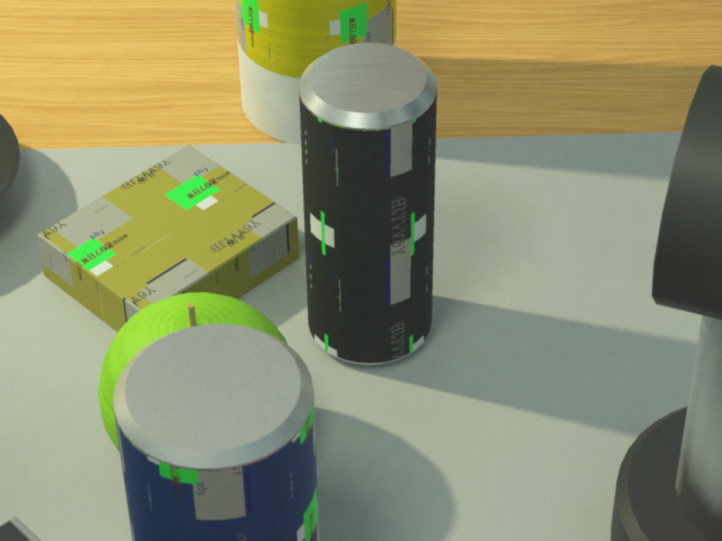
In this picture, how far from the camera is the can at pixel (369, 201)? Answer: 74.1 centimeters.
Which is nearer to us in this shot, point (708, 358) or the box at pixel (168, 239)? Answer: Point (708, 358).
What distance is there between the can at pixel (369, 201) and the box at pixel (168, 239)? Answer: 12.4 centimeters.
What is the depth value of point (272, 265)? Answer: 84.4 centimeters.
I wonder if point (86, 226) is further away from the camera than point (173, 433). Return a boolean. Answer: True
